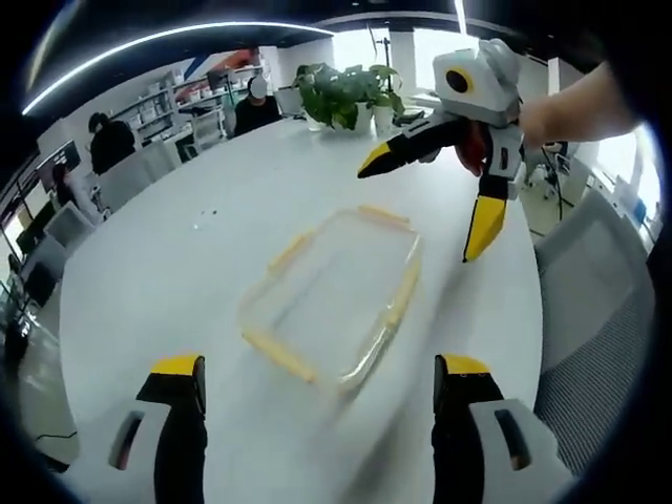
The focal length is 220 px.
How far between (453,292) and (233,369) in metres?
0.260

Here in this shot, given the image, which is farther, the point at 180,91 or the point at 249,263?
the point at 180,91

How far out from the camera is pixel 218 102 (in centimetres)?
376.7

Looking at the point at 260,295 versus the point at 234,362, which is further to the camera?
the point at 260,295

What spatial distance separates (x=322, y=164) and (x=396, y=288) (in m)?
0.395

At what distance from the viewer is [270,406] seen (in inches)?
6.46

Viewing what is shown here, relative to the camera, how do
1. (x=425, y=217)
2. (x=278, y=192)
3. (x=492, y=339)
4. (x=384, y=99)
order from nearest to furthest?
(x=492, y=339) < (x=425, y=217) < (x=278, y=192) < (x=384, y=99)

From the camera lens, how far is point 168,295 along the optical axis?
264 mm

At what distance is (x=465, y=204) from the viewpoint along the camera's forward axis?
0.363 meters

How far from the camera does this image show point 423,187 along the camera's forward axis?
412 millimetres

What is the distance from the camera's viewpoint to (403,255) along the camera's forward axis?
11.19 inches

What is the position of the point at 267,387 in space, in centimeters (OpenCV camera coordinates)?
(-6.0, 12.6, 17.8)

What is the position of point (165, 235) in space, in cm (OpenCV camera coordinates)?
(-35.3, -4.1, 38.0)

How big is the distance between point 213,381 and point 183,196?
0.525m

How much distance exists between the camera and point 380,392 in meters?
0.169

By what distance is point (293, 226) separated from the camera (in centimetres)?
34.9

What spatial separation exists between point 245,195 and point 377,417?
0.458 meters

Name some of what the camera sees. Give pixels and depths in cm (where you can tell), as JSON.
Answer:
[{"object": "white table", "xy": [168, 273], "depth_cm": 29.8}, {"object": "clear container", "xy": [334, 289]}, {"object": "potted plant", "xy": [341, 92], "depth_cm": 55.7}]
